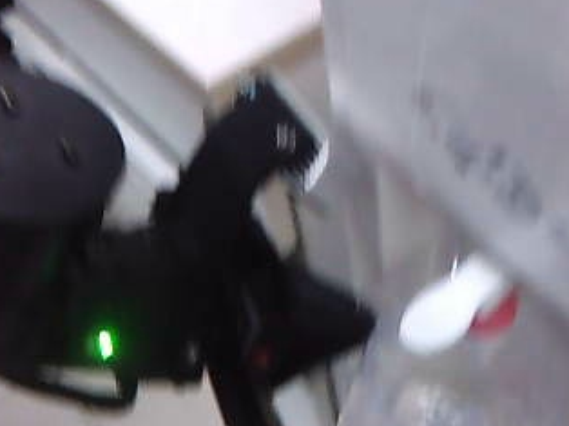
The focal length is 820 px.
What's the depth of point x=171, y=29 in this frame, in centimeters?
47.0 centimeters
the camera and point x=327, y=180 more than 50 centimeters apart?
No
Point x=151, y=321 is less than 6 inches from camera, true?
No
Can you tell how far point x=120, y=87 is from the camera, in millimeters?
650 millimeters
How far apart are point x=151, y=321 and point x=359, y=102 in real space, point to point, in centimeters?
11.1 centimeters
